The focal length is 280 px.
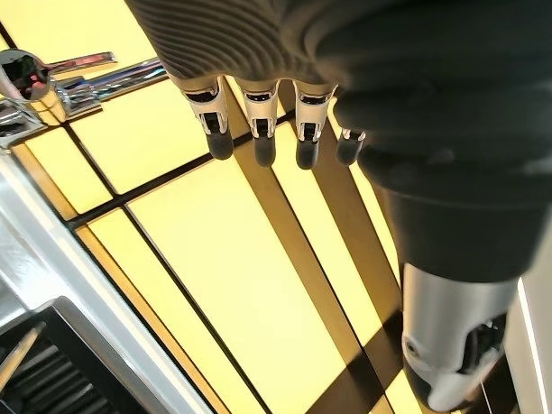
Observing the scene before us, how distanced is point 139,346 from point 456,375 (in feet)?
1.377

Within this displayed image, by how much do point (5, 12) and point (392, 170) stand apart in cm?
57.7

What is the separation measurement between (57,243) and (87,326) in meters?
0.111

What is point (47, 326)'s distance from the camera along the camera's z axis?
30.1cm

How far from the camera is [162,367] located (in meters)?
0.398

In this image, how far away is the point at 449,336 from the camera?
0.070m

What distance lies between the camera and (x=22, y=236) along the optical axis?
34.1 centimetres

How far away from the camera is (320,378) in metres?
0.798

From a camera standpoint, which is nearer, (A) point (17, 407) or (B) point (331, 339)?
(A) point (17, 407)

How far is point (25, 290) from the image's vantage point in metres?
0.324

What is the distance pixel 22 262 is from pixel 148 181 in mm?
232

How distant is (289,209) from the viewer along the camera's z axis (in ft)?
2.369

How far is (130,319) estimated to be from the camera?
0.409 metres

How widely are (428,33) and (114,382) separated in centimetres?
42.3

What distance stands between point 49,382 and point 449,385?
0.414 meters

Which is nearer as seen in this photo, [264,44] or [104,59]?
[264,44]

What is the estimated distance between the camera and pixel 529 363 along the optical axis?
960 millimetres

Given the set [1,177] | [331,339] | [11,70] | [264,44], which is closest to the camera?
[264,44]

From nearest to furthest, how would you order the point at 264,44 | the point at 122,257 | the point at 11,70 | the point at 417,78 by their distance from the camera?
the point at 417,78
the point at 264,44
the point at 11,70
the point at 122,257

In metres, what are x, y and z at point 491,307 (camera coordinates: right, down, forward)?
(0.050, 0.023, 0.064)

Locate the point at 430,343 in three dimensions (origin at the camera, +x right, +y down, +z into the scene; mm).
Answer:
(42, 37, 74)

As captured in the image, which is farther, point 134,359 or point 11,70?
point 134,359

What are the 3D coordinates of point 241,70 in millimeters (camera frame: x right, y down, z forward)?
(-10, -38, 82)
